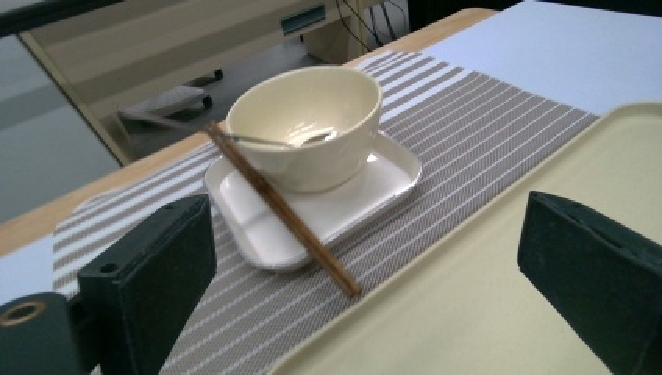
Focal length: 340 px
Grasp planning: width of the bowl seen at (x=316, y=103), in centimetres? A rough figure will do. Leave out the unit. 11
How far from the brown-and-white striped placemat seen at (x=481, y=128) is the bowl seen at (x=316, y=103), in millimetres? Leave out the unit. 153
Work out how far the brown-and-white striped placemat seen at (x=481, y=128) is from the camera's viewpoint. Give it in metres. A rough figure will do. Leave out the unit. 0.31
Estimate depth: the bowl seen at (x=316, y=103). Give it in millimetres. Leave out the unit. 310
